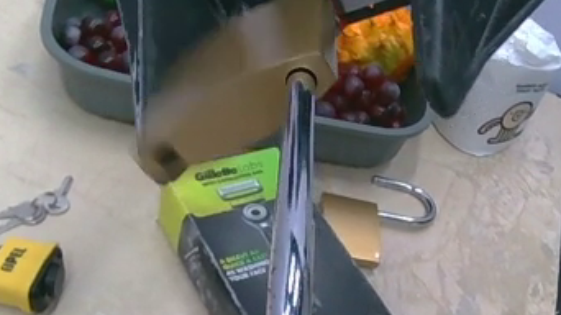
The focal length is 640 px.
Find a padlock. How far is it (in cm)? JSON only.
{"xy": [25, 273], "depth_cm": 41.0}
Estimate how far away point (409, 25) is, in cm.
61.1
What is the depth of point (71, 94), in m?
0.544
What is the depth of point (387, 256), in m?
0.547
